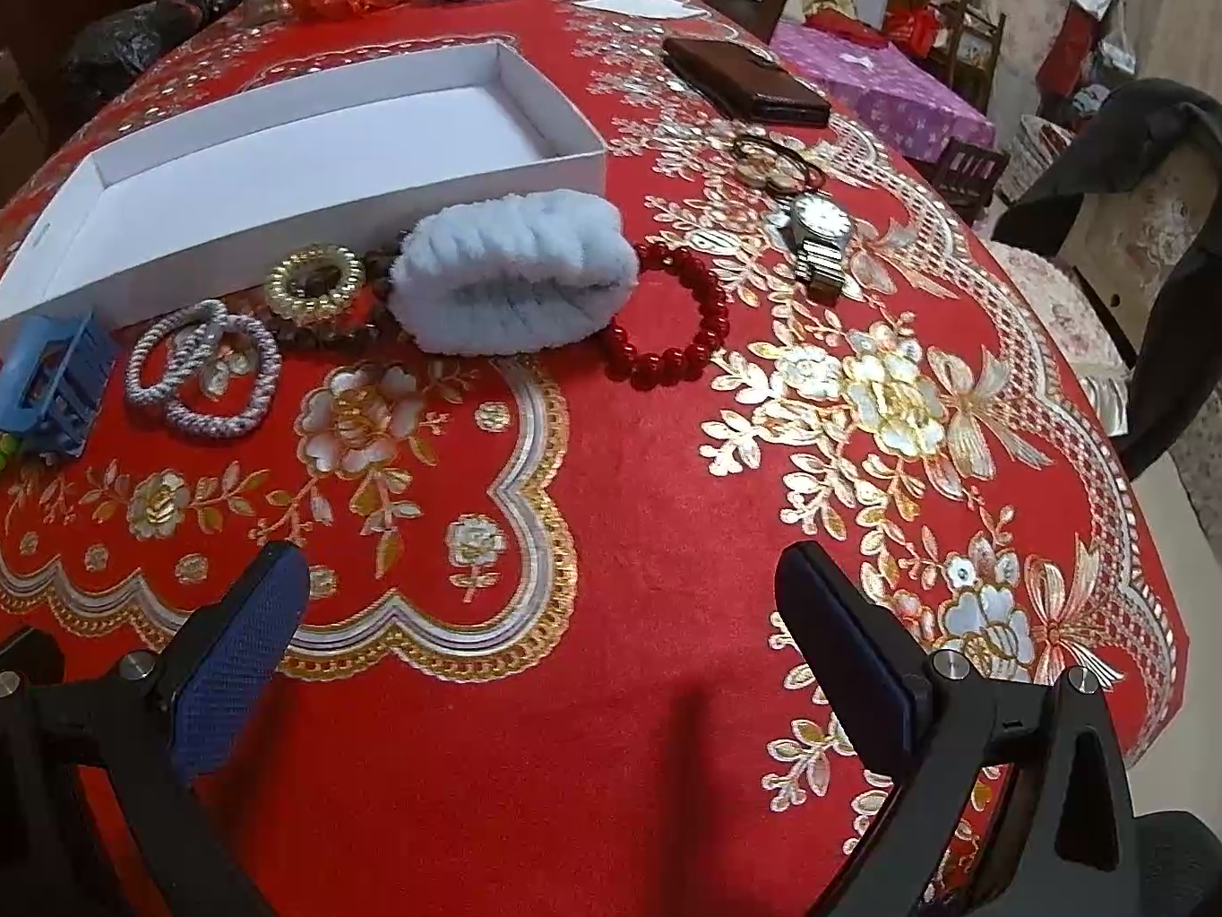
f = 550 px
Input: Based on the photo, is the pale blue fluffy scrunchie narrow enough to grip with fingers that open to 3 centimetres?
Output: no
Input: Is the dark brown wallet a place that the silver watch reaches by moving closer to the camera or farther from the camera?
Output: farther
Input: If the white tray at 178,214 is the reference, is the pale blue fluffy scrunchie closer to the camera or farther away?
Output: closer
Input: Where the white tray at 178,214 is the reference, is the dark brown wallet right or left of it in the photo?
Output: right
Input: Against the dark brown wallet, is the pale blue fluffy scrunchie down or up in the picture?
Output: down
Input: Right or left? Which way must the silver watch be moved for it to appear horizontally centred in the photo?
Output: left
